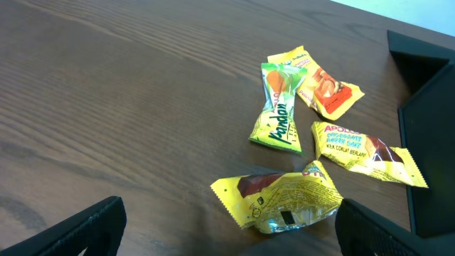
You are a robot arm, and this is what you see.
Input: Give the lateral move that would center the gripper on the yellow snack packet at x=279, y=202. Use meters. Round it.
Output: 0.04 meters right
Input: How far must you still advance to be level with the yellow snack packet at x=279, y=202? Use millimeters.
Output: 67 millimeters
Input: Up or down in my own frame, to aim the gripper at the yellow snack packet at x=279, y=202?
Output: down
